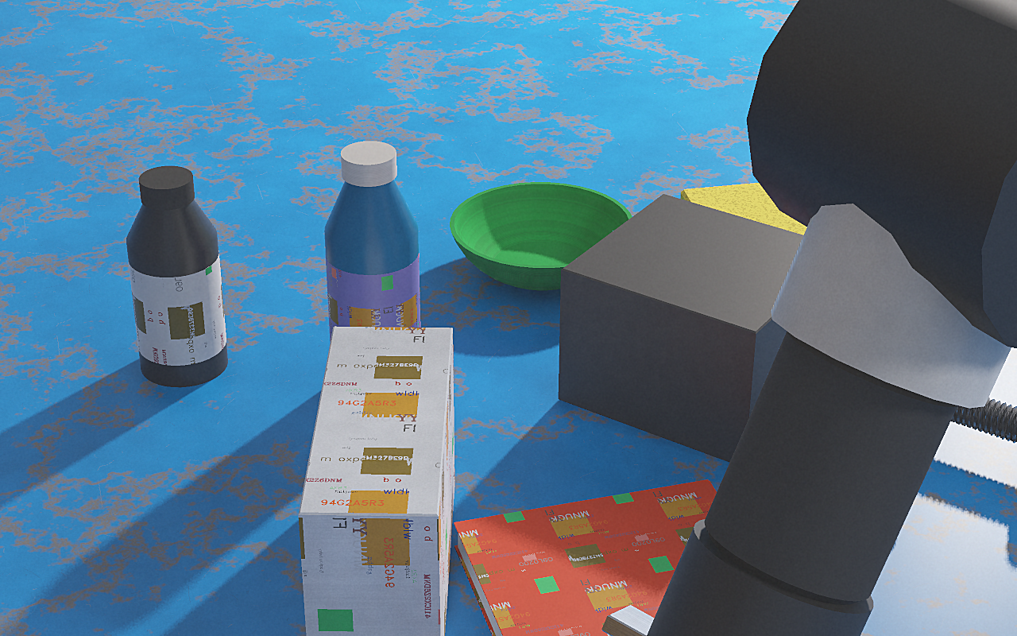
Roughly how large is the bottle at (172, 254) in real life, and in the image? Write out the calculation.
Physical span ≈ 13.0 cm
Edge pixels: (164, 166), (186, 386)
Apparent span = √((186 - 164)² + (386 - 166)²) = 221 px
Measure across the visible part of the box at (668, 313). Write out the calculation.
Physical span ≈ 14.0 cm
Edge pixels: (628, 425), (708, 207)
Apparent span = √((708 - 628)² + (425 - 207)²) = 232 px
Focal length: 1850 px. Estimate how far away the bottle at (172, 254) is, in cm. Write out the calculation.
Depth = focal length · physical span / apparent span = 1850 · 13.0 / 221 = 108.8 cm
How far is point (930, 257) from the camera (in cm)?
51.4
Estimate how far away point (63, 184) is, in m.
1.302
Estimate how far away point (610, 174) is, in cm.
131.8
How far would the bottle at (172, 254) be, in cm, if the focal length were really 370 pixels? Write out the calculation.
Depth = focal length · physical span / apparent span = 370 · 13.0 / 221 = 21.8 cm
